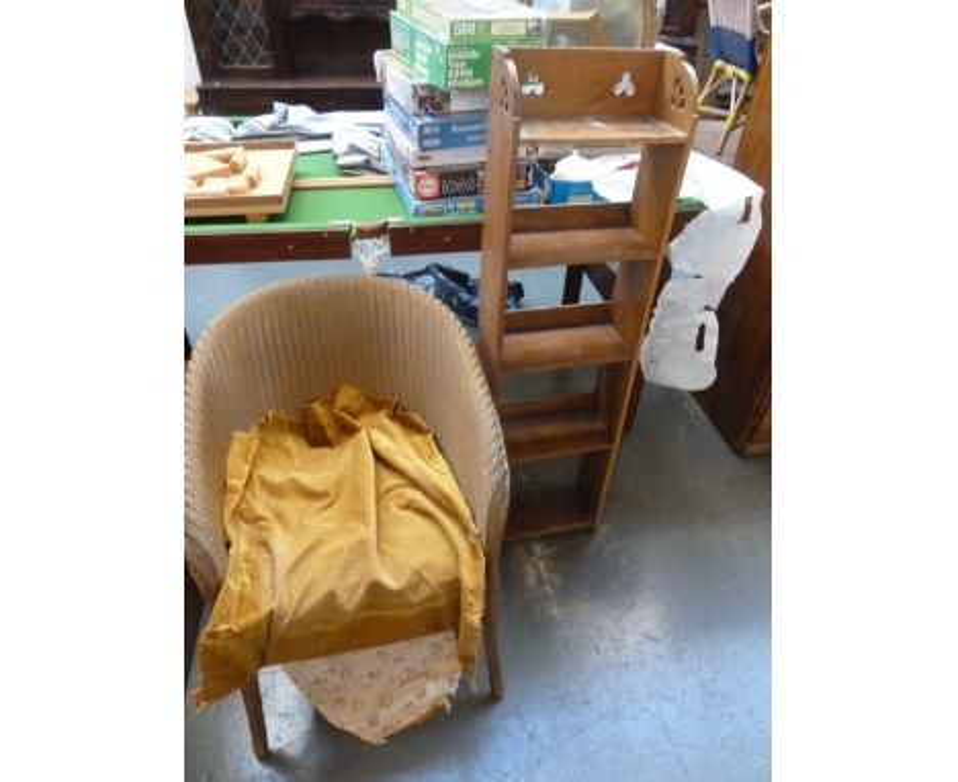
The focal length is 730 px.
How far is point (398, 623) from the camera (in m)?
1.209
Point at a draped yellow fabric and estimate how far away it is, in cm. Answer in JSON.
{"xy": [340, 541], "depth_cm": 125.6}
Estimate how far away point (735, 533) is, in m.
1.841
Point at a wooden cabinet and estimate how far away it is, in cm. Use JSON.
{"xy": [578, 244], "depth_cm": 128.5}
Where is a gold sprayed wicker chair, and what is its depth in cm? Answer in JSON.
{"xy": [308, 367], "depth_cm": 150.3}
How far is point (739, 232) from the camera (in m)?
1.535
